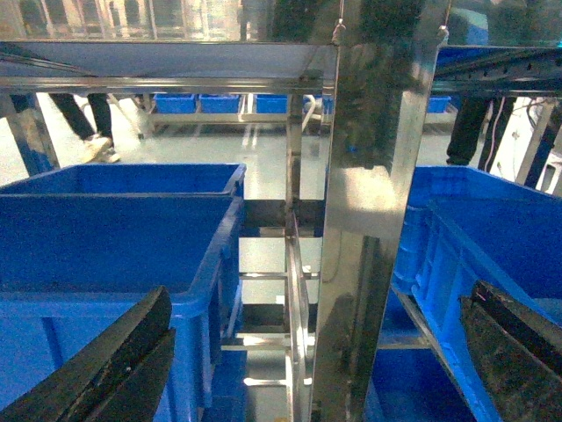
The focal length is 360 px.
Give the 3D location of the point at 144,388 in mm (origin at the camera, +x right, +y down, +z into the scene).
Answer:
(-34, 40, 84)

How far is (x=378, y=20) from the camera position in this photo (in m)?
0.132

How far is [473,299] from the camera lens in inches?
3.94

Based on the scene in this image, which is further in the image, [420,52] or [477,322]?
[420,52]

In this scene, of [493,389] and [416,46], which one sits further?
[416,46]

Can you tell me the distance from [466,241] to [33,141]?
3.313 feet

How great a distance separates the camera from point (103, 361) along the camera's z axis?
70mm

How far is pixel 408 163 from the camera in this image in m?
0.151

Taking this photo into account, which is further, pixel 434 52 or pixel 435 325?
pixel 435 325

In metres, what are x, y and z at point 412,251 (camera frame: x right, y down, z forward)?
(0.205, 0.053, 0.592)

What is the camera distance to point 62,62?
24.7 cm

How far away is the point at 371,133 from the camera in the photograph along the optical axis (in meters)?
0.142

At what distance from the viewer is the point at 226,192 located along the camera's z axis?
0.653 m

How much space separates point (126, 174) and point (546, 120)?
43.46 inches

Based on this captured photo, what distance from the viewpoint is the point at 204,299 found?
30.4 centimetres

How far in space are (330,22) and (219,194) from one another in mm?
508

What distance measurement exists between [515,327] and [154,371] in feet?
0.288
